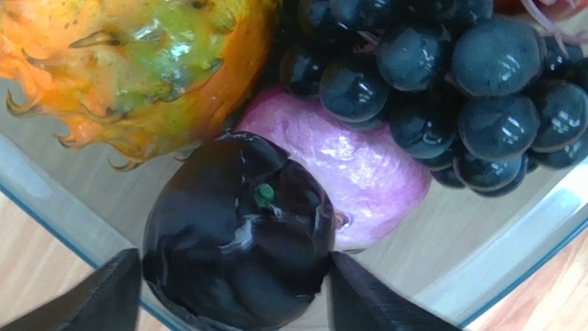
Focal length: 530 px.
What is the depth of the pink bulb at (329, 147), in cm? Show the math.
Real size ≈ 6.5 cm
Edge pixels: (279, 86), (395, 227)
Apparent size = √((395 - 279)² + (227 - 86)²) = 183 px
Distance from the camera = focal length · real size / apparent size = 530 · 6.5 / 183 = 18.8 cm
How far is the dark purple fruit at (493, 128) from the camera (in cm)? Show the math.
Real size ≈ 1.8 cm
Edge pixels: (459, 132), (538, 124)
Apparent size = √((538 - 459)² + (132 - 124)²) = 79 px
Distance from the camera = focal length · real size / apparent size = 530 · 1.8 / 79 = 12.1 cm
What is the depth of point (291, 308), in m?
0.138
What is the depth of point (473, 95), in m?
0.121
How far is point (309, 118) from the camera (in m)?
0.169
